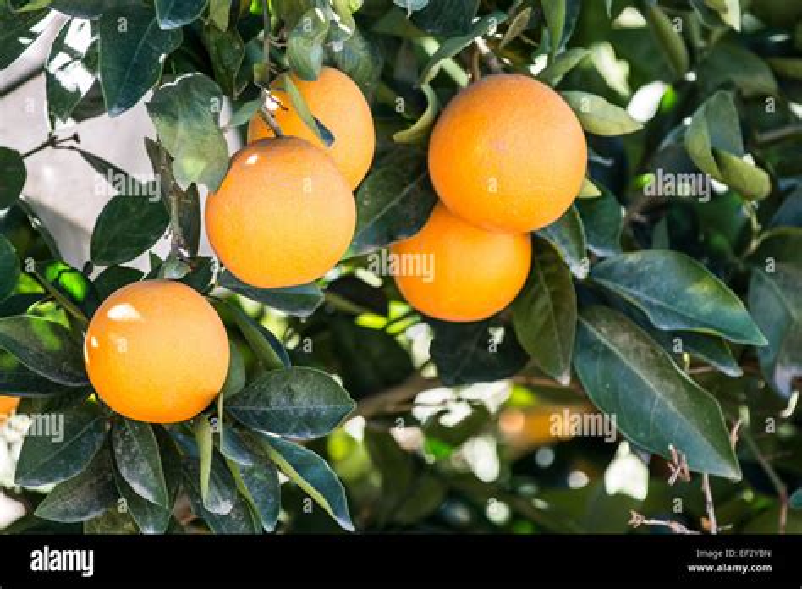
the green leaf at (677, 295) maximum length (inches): 3
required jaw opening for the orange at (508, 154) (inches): 3
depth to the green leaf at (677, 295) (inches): 42
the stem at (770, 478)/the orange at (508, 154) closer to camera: orange
